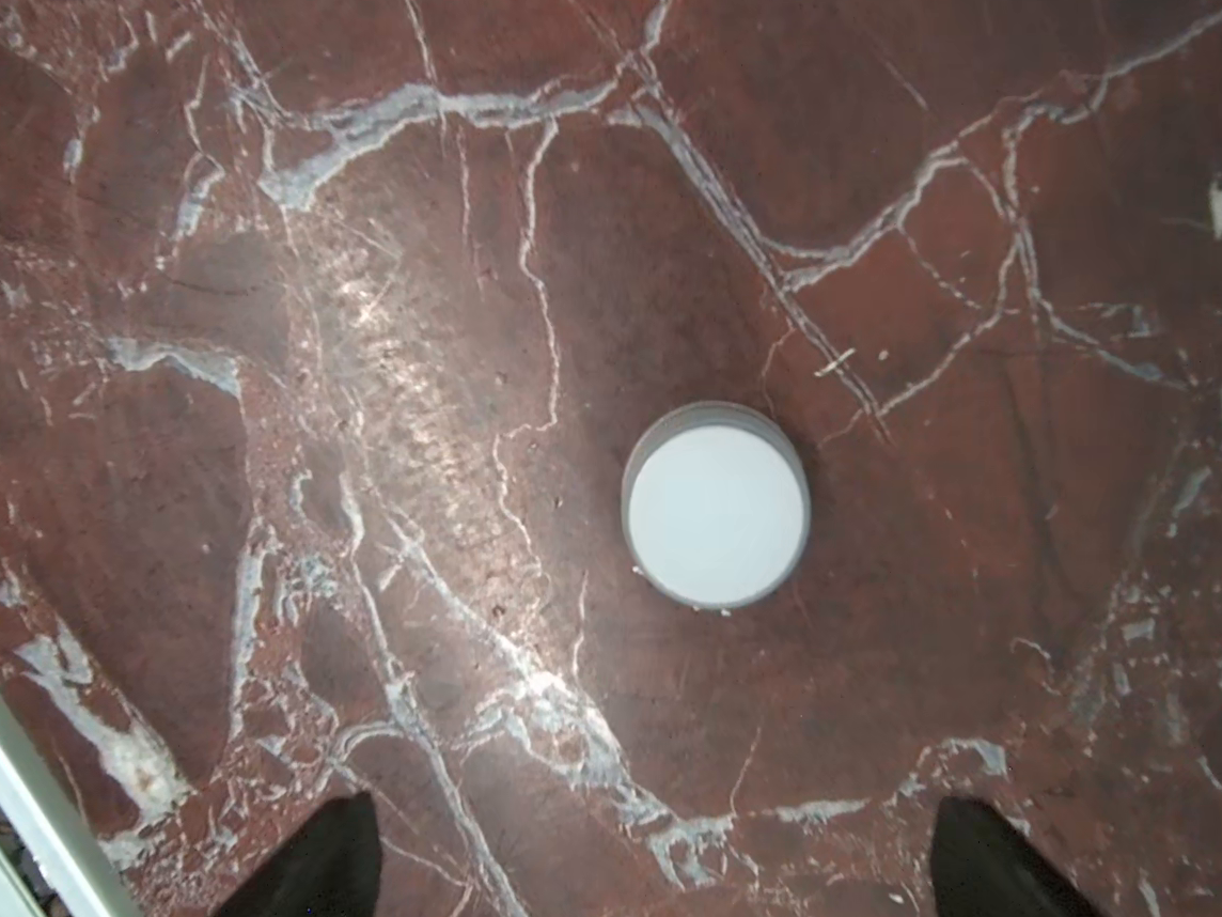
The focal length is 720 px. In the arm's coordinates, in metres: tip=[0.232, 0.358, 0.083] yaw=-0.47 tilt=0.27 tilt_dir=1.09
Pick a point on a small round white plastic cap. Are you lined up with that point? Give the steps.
Small round white plastic cap: at (718, 508)
Going straight down, the gripper lands at: (651, 598)
Error right in the image ≈ 0.014 m
Error up in the image ≈ 0.025 m
Image right, in the arm's axes = (cos(yaw), sin(yaw)) = (cos(-0.47), sin(-0.47)) = (0.892, -0.453)
Image up, in the arm's axes = (-sin(yaw), cos(yaw)) = (0.453, 0.892)
Move = error right × image right + error up × image up = 0.014 × (0.892, -0.453) + 0.025 × (0.453, 0.892) = (0.024, 0.016) m
New position = tip + move = (0.232, 0.358) + (0.024, 0.016) = (0.256, 0.374) m
Distance to move = √(0.024² + 0.016²) = 0.029 m
Lined up (within 0.02 m)? 0.029 ≥ 0.02, so no
